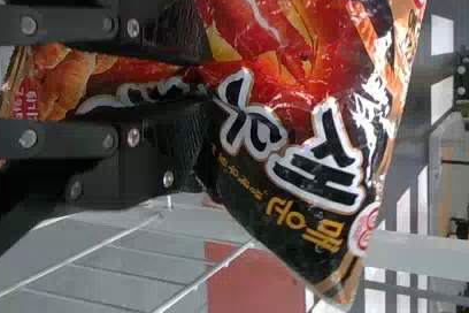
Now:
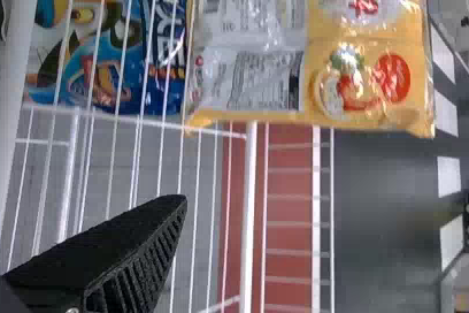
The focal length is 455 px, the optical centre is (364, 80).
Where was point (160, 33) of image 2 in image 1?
out of view
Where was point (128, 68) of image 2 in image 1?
out of view
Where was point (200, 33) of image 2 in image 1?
out of view
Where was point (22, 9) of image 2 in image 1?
out of view
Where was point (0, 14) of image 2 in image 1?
out of view
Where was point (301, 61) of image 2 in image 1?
out of view
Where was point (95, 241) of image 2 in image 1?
on the gripper
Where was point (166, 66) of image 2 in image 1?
out of view
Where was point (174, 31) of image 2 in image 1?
out of view
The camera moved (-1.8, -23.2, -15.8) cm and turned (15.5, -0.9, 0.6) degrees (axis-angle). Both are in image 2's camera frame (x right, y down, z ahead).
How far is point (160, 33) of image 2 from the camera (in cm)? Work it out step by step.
In image 1: out of view, so can't triangulate
Depth by eye ≈ 45.3 cm
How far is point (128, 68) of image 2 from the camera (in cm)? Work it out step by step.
In image 1: out of view, so can't triangulate
Depth by eye ≈ 44.6 cm
